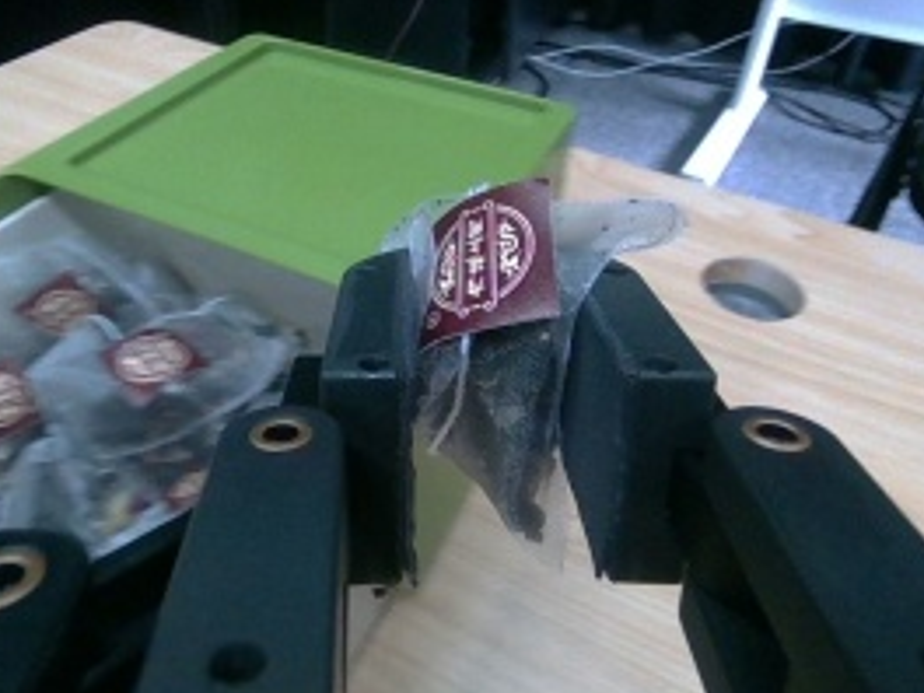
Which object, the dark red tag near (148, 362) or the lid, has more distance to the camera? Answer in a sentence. For the dark red tag near (148, 362) versus the lid, the deeper object is the lid.
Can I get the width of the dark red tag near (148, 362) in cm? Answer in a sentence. Side to side, the width of the dark red tag near (148, 362) is about 1.7 cm.
